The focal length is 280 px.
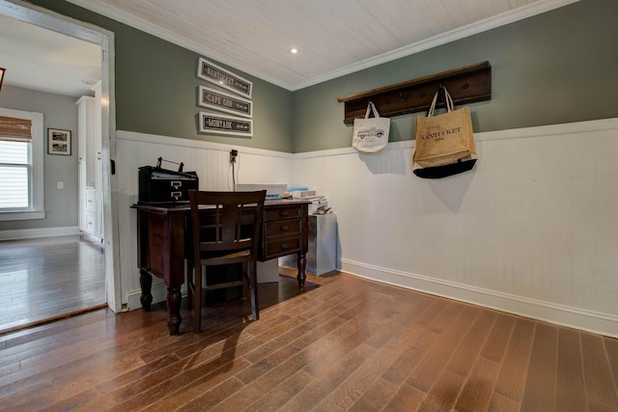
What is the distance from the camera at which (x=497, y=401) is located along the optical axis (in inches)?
48.3

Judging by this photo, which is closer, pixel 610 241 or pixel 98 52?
pixel 610 241

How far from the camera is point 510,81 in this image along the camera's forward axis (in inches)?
82.4

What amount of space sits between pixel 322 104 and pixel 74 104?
15.9 ft

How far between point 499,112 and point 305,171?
2.02 metres

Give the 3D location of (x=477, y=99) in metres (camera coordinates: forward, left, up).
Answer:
(2.21, -1.33, 0.84)

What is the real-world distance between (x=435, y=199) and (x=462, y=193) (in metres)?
0.22

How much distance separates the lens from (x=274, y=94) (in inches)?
132

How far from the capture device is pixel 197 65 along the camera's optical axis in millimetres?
2543

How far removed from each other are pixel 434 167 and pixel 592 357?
1.52 meters

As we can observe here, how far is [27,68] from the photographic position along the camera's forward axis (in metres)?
3.76

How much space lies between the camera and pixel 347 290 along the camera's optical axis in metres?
2.54

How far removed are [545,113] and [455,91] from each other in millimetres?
635

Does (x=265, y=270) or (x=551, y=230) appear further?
(x=265, y=270)

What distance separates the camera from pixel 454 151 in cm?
220

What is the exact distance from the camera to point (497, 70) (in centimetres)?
214

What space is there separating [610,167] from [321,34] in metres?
2.25

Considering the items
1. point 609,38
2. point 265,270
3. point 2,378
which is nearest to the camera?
point 2,378

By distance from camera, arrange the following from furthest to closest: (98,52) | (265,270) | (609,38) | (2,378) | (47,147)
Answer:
(47,147) > (98,52) > (265,270) > (609,38) > (2,378)

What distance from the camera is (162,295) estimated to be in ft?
7.68

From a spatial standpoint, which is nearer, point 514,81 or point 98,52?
point 514,81

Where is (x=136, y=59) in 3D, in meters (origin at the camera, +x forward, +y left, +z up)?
(2.18, 1.34, 1.14)

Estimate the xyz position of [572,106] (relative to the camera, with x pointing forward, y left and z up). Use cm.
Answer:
(188, -177, 67)
